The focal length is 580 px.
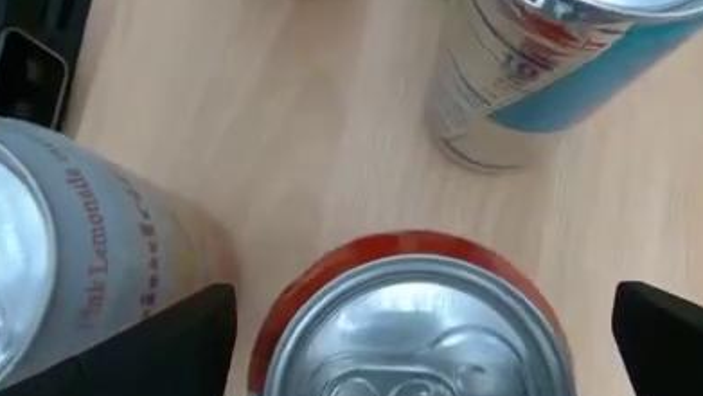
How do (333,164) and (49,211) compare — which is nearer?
(49,211)

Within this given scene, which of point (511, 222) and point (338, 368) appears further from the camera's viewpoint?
point (511, 222)

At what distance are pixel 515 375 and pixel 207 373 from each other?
0.052 metres

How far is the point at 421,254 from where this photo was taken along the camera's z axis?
0.341 ft

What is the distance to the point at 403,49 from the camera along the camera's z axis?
238mm

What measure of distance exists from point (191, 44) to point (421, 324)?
7.16 inches

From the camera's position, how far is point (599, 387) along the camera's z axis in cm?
25.4

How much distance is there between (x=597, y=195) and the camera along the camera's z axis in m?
0.269

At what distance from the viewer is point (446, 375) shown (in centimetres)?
10.0

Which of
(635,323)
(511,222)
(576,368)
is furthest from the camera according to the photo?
(576,368)

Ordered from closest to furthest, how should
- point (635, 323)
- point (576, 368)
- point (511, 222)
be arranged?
point (635, 323) → point (511, 222) → point (576, 368)

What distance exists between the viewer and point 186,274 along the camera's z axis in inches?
6.12

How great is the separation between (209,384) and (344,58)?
16.9 centimetres

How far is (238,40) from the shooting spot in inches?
9.51

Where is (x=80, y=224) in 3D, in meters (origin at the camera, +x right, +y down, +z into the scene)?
(-0.050, 0.005, 0.110)

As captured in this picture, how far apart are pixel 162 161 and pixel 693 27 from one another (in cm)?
18.9

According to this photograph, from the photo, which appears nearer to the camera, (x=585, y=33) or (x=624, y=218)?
(x=585, y=33)

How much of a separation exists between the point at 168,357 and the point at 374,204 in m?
0.152

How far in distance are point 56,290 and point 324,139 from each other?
0.141 m

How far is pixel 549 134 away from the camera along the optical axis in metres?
0.166

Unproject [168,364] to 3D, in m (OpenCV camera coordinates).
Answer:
(-0.025, 0.023, 0.081)

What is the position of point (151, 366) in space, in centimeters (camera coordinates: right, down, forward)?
(-2.6, 2.2, 7.6)

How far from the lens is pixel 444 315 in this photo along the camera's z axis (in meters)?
0.102
